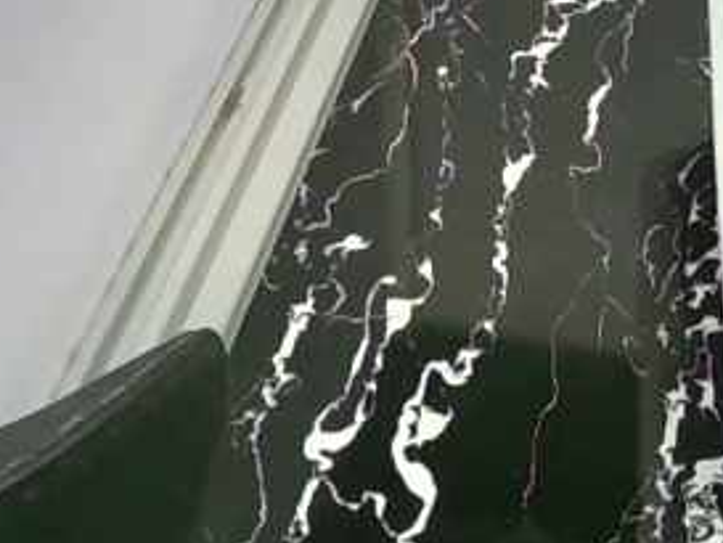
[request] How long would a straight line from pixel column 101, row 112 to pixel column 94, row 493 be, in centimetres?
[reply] Around 44.8 centimetres, point to point.
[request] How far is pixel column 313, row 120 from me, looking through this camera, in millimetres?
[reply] The depth is 596 millimetres.
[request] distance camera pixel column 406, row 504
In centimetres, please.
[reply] Roughly 47.5 centimetres.
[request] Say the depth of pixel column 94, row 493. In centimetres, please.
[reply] Approximately 11.0 centimetres.
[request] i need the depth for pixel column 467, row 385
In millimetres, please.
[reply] It's roughly 503 millimetres from the lens.
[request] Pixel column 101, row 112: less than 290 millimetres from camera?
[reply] no
